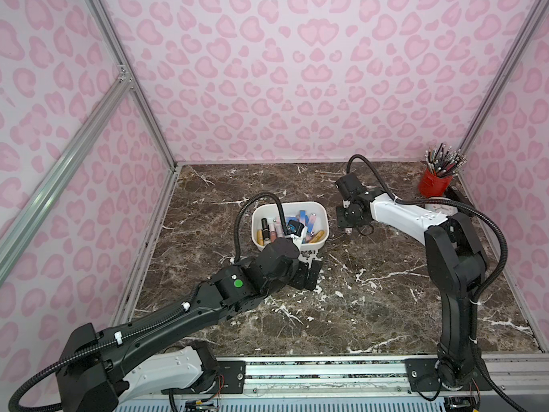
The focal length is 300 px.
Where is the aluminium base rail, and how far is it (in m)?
(509, 376), 0.761 m
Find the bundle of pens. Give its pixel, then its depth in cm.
(442, 161), 104.7 cm
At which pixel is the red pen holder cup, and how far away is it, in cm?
(430, 185), 105.5 cm
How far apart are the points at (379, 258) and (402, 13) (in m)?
0.733
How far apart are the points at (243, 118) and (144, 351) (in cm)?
84.5
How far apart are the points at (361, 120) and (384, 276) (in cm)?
57.0
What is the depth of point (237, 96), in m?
1.052
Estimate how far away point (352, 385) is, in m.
0.740
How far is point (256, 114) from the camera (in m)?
1.114
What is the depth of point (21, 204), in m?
0.610
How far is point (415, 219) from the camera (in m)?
0.598
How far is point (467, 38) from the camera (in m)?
0.907
